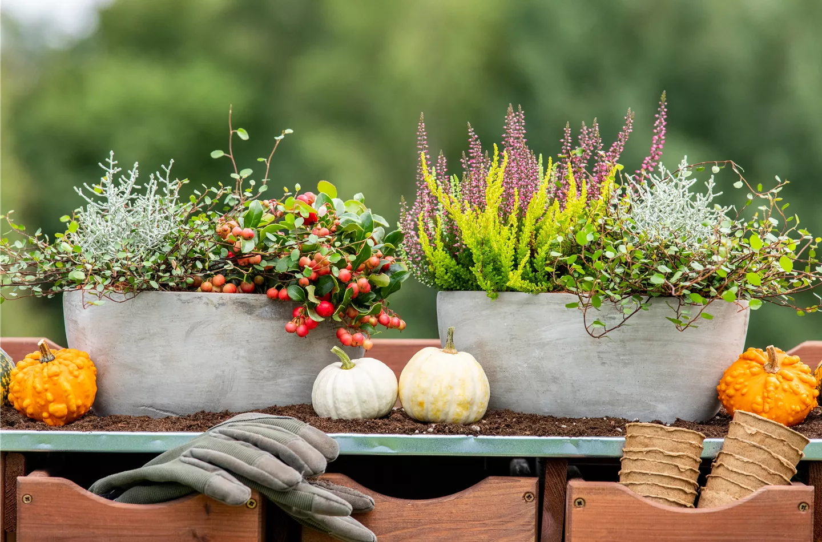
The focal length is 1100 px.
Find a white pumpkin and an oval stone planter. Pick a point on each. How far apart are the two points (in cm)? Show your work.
White pumpkin: at (444, 386), depth ≈ 108.9 cm
Oval stone planter: at (589, 365), depth ≈ 113.5 cm
Difference in the image plane ≈ 15.3 cm
Depth difference = 113.5 − 108.9 = 4.6 cm
Distance = √(difference in the image plane² + depth difference²) = √(15.3² + 4.6²) = 16.0 cm
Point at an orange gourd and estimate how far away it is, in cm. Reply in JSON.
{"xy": [53, 385], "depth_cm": 109.5}
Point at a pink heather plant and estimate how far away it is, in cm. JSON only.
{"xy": [513, 179], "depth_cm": 121.5}
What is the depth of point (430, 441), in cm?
104.3
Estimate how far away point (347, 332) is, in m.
1.155
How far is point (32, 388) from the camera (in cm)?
110.1
